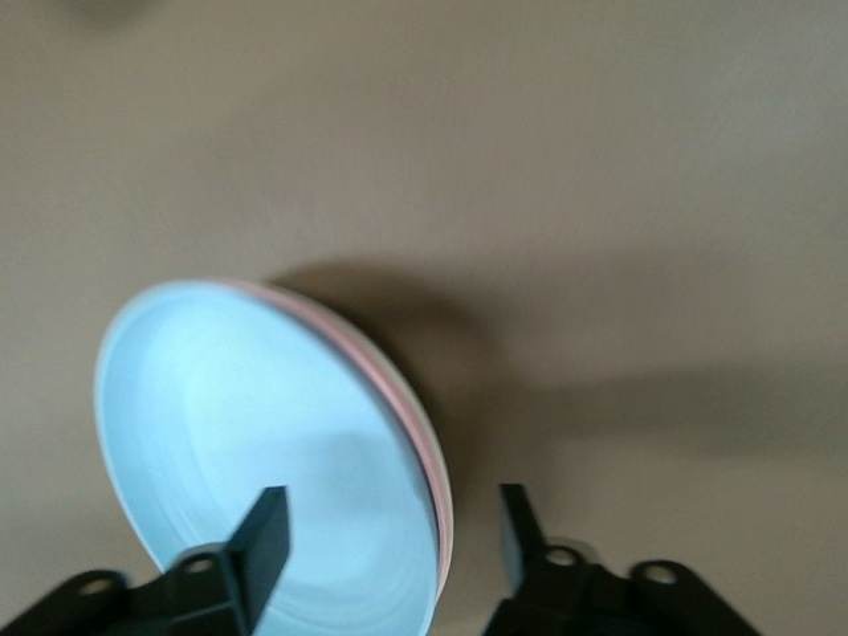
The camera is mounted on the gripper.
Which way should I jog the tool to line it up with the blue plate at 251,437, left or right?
left
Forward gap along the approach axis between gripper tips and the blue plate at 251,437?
7.3 centimeters
